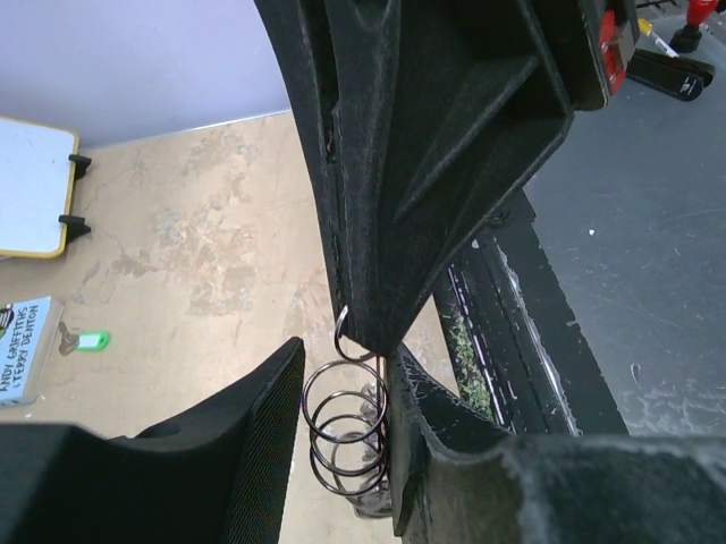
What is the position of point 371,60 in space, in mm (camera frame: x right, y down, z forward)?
(1, -40, 82)

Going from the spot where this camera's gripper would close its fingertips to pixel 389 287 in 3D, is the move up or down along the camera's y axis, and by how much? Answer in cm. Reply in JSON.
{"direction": "up", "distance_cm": 2.2}

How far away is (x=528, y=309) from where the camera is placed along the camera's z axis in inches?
19.18

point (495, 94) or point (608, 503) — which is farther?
point (495, 94)

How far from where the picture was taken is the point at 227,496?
6.9 cm

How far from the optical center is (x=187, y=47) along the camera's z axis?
709 mm

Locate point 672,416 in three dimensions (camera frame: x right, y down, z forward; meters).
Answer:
(0.283, 0.131, 0.407)

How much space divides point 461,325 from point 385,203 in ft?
1.367

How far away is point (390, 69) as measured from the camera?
3.24 inches

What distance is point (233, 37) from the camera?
708mm

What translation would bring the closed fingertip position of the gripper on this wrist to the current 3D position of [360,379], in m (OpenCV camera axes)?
(-0.001, 0.085, 0.321)

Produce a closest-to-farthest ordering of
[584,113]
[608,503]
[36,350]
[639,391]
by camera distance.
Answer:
1. [608,503]
2. [639,391]
3. [36,350]
4. [584,113]

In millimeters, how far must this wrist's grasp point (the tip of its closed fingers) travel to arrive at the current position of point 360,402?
324

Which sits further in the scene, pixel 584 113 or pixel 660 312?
pixel 584 113

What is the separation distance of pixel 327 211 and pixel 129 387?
0.486 m

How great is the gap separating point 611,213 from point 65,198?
0.765m

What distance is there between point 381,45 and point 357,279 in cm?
5.0

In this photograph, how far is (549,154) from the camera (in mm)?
116

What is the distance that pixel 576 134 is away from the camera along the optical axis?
0.639m

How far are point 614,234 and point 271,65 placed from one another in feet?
1.973

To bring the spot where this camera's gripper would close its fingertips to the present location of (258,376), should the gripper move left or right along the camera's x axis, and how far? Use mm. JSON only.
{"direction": "left", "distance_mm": 19}

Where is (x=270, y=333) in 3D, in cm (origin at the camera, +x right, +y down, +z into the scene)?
(-11.4, 6.7, 51.3)

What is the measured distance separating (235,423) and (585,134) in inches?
27.33

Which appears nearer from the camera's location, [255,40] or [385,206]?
[385,206]

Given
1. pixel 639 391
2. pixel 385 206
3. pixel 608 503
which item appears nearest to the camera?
pixel 608 503

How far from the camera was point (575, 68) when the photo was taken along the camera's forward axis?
0.339 ft

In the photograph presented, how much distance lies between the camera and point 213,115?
2.662 feet
